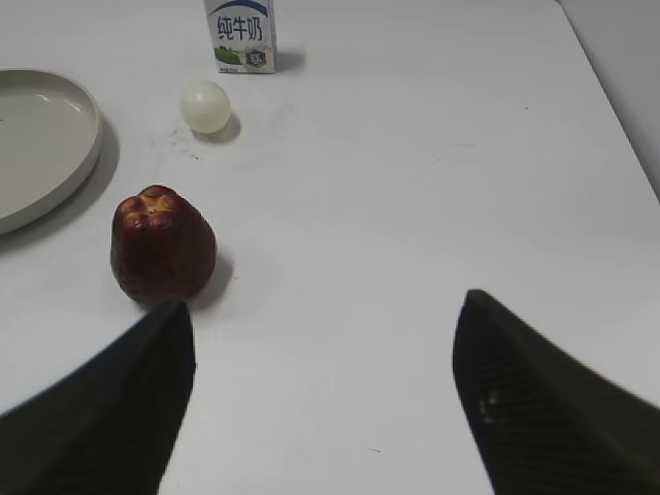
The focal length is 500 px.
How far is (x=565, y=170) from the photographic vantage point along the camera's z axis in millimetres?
438

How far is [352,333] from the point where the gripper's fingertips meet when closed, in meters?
0.242

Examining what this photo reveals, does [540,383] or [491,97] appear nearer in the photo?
[540,383]

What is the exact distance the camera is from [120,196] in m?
0.454

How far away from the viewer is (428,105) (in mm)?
504

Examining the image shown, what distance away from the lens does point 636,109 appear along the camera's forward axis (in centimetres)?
47.5

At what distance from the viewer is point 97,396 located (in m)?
0.077

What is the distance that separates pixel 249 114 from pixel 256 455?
1.067 feet

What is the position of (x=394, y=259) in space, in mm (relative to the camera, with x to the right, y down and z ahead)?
(48, 24, 392)

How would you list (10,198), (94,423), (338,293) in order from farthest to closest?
1. (10,198)
2. (338,293)
3. (94,423)

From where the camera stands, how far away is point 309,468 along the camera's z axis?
30.9cm

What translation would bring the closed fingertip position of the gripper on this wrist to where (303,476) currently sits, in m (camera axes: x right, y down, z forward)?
(-0.016, 0.124, 0.186)

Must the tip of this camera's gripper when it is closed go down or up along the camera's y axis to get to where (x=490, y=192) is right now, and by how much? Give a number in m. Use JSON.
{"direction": "up", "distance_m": 0.056}

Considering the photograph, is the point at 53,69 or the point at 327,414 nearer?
the point at 327,414

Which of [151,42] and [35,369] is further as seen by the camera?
[151,42]

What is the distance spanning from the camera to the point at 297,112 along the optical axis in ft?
1.680

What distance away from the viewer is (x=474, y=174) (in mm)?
441

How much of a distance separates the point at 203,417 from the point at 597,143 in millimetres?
397

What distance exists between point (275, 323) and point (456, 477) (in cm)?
15.4

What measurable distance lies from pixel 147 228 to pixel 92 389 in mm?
260

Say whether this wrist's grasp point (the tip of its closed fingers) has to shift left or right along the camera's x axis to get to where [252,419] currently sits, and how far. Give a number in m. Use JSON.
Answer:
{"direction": "left", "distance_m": 0.051}

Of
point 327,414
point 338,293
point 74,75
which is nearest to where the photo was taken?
point 327,414

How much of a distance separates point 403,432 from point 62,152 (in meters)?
0.391

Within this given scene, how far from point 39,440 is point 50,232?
419mm

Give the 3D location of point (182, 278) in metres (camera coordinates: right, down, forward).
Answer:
(-0.103, 0.034, 0.348)

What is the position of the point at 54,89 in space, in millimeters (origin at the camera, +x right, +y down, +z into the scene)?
(-282, -141, 517)

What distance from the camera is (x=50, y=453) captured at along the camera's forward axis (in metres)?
0.062
